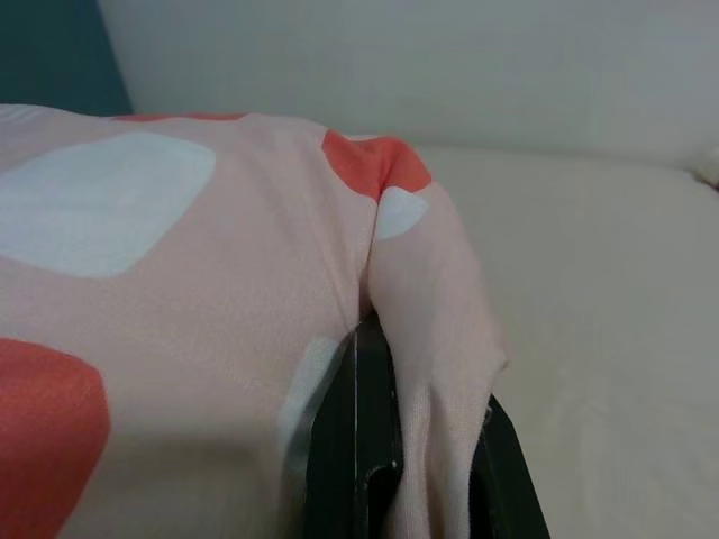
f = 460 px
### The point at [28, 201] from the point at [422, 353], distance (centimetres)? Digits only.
8.2

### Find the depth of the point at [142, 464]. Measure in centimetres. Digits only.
6.8

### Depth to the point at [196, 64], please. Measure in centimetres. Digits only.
84.5

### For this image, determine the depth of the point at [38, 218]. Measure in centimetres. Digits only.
8.6

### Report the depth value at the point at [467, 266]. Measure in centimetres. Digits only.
9.8

